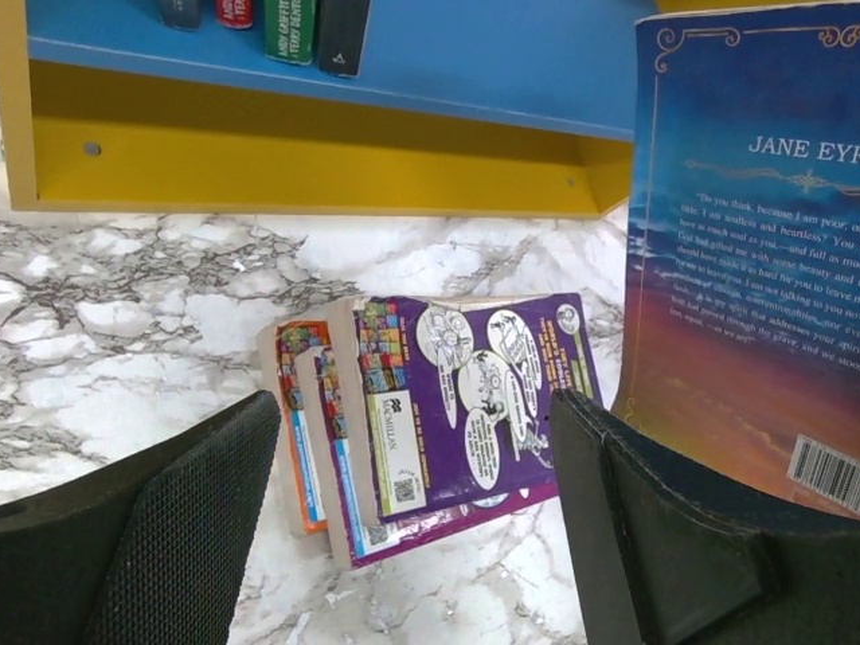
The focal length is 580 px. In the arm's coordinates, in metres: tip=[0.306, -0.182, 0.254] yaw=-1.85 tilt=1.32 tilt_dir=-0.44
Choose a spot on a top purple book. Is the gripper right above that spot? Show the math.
Top purple book: pixel (469, 362)
Going straight down, the gripper lands at: (210, 501)
Error right in the image ≈ 0.132 m
Error up in the image ≈ 0.086 m
Image right, in the arm's axes = (cos(yaw), sin(yaw)) = (cos(-1.85), sin(-1.85)) = (-0.276, -0.961)
Image up, in the arm's axes = (-sin(yaw), cos(yaw)) = (0.961, -0.276)
Move = error right * image right + error up * image up = 0.132 * (-0.276, -0.961) + 0.086 * (0.961, -0.276) = (0.046, -0.151) m
Target = tip + move = (0.306, -0.182) + (0.046, -0.151) = (0.352, -0.333) m
Length of the move = sqrt(0.046^2 + (-0.151)^2) = 0.158 m
Lined up (within 0.02 m)? 0.158 >= 0.02, so no
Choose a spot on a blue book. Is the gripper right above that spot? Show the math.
Blue book: pixel (817, 204)
Going straight down, the gripper lands at: (210, 501)
Error right in the image ≈ 0.139 m
Error up in the image ≈ 0.080 m
Image right, in the arm's axes = (cos(yaw), sin(yaw)) = (cos(-1.85), sin(-1.85)) = (-0.276, -0.961)
Image up, in the arm's axes = (-sin(yaw), cos(yaw)) = (0.961, -0.276)
Move = error right * image right + error up * image up = 0.139 * (-0.276, -0.961) + 0.080 * (0.961, -0.276) = (0.039, -0.156) m
Target = tip + move = (0.306, -0.182) + (0.039, -0.156) = (0.345, -0.338) m
Length of the move = sqrt(0.039^2 + (-0.156)^2) = 0.161 m
Lined up (within 0.02 m)? 0.161 >= 0.02, so no
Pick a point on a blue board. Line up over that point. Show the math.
Blue board: pixel (500, 61)
Going straight down, the gripper lands at: (210, 501)
Error right in the image ≈ 0.113 m
Error up in the image ≈ 0.269 m
Image right, in the arm's axes = (cos(yaw), sin(yaw)) = (cos(-1.85), sin(-1.85)) = (-0.276, -0.961)
Image up, in the arm's axes = (-sin(yaw), cos(yaw)) = (0.961, -0.276)
Move = error right * image right + error up * image up = 0.113 * (-0.276, -0.961) + 0.269 * (0.961, -0.276) = (0.227, -0.183) m
Target = tip + move = (0.306, -0.182) + (0.227, -0.183) = (0.533, -0.365) m
Length of the move = sqrt(0.227^2 + (-0.183)^2) = 0.292 m
Lined up already (within 0.02 m)? 0.292 >= 0.02, so no
